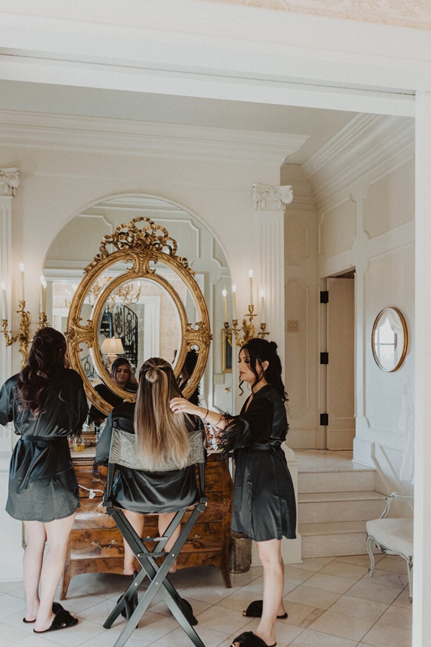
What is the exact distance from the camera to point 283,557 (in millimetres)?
4040

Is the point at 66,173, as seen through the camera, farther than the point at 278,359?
Yes

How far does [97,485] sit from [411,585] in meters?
2.11

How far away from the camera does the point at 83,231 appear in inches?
158

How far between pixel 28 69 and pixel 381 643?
3.03m

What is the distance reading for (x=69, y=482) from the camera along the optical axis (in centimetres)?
294

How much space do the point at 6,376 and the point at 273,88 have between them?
2728mm

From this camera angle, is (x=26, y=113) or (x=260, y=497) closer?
(x=260, y=497)

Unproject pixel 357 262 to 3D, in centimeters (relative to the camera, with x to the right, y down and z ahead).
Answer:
(128, -55, 511)

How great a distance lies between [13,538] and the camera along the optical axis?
3.58 metres

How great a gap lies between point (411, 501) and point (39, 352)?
2.79 m

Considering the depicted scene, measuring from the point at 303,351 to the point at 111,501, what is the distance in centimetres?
336

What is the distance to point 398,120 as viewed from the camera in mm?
4224

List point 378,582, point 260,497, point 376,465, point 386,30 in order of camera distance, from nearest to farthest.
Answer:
point 386,30
point 260,497
point 378,582
point 376,465

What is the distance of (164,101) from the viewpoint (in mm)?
3785

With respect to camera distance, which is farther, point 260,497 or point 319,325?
point 319,325

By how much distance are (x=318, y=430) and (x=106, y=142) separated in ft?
11.4

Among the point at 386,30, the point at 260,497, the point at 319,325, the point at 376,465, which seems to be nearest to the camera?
the point at 386,30

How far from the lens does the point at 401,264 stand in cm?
442

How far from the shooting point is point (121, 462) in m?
2.78

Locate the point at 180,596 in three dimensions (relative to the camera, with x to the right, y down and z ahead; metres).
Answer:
(-0.22, 1.66, 3.27)

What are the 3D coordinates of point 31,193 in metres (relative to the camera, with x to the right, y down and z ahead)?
(-1.30, -0.91, 3.95)

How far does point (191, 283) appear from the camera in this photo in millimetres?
4092
